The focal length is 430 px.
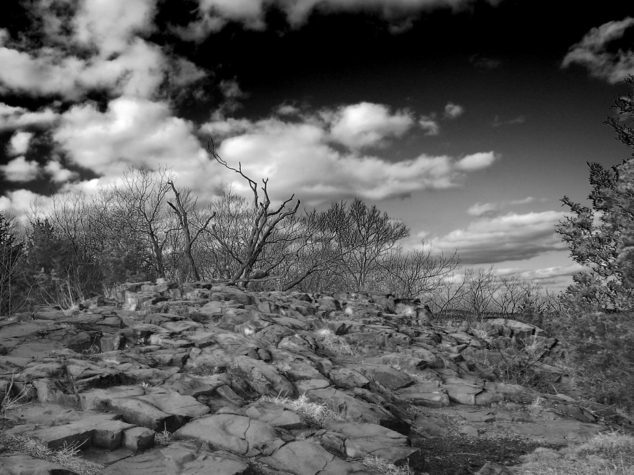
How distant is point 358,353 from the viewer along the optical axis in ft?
36.1

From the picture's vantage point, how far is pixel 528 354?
43.6 feet

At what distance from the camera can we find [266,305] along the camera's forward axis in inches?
488

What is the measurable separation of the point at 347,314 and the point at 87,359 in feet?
26.2

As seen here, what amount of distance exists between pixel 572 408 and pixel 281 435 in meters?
6.34

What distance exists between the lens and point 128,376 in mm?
6473

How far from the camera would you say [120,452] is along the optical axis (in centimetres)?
455

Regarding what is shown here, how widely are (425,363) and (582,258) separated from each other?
4262 millimetres

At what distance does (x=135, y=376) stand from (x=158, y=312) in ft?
14.3

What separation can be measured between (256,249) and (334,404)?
13.3 metres

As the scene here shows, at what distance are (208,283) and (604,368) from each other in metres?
11.2

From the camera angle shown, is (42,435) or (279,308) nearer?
(42,435)

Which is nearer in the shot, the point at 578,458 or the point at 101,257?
the point at 578,458

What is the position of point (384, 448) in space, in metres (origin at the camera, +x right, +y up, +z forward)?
(0.86, -2.66, 5.45)

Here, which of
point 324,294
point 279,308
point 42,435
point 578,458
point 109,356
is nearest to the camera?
point 42,435

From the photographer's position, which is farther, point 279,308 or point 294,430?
point 279,308

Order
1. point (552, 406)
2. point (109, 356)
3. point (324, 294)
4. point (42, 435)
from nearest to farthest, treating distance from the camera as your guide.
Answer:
1. point (42, 435)
2. point (109, 356)
3. point (552, 406)
4. point (324, 294)

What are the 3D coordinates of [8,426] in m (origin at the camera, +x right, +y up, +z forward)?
(-3.35, -2.06, 4.76)

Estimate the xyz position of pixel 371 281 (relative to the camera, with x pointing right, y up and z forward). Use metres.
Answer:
(3.76, -3.01, 29.63)

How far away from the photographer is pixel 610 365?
6.45m

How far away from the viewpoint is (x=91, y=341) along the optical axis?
27.4 feet

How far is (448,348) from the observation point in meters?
12.5

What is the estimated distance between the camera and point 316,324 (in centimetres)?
1196
